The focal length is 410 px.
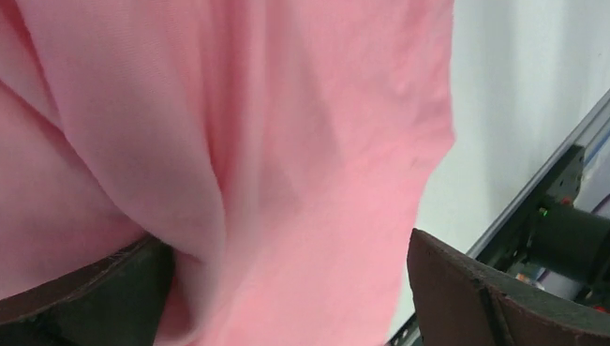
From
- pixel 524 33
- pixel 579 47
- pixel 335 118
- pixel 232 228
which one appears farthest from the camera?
pixel 579 47

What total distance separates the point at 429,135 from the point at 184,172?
0.506ft

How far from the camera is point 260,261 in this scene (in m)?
0.18

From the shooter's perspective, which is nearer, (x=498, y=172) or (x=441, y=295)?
(x=441, y=295)

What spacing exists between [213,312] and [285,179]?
2.41 inches

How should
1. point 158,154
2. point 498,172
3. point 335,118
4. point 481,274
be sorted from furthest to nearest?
1. point 498,172
2. point 335,118
3. point 158,154
4. point 481,274

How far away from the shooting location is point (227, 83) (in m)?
0.14

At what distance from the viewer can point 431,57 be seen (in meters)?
0.21

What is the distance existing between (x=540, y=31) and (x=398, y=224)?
7.15 inches

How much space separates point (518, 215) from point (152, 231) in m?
0.34

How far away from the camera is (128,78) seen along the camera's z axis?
4.44 inches

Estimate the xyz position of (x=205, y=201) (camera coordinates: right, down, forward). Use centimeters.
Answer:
(-3.3, 0.9, 13.4)

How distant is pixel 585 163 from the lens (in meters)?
0.46

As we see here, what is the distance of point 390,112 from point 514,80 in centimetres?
14.2

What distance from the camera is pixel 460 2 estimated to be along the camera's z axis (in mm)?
226

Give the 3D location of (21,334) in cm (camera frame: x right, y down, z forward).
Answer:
(-4.5, 2.6, 6.1)

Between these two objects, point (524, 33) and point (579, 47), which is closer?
point (524, 33)

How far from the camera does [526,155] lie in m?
0.35

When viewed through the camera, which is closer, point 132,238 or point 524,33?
point 132,238

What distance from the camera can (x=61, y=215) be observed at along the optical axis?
122 millimetres

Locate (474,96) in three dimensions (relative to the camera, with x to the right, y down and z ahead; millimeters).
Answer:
(109, -49, 265)

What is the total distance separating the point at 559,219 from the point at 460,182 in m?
0.15

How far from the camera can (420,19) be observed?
200mm
